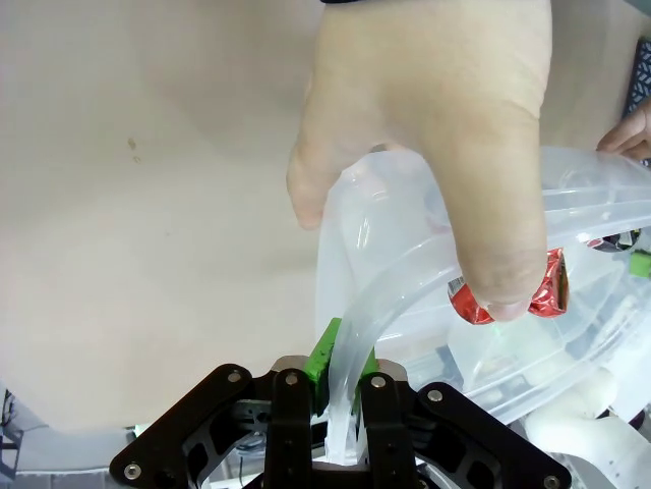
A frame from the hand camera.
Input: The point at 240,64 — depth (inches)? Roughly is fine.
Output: Around 9 in.
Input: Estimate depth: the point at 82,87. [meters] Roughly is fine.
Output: Around 0.21 m.
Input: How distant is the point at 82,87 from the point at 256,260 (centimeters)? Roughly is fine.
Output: Around 23 cm.
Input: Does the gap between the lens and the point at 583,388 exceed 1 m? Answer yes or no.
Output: No.
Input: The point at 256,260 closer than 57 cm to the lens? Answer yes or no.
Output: Yes.
